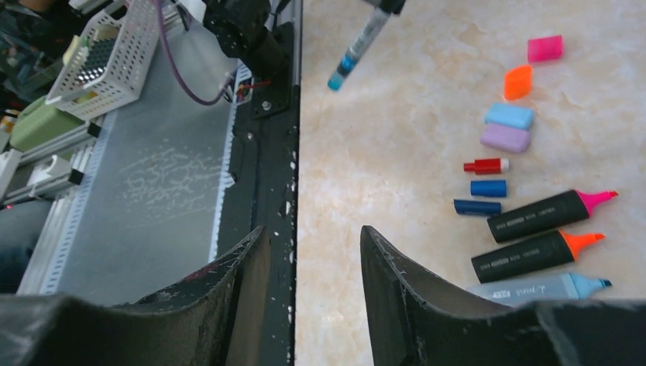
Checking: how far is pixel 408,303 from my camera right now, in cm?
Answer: 7.4 centimetres.
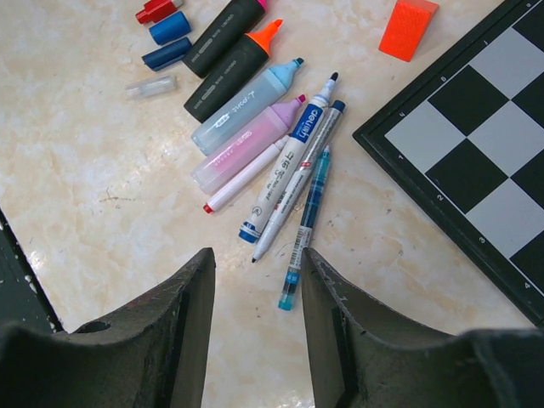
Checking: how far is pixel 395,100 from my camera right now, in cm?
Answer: 24.7 centimetres.
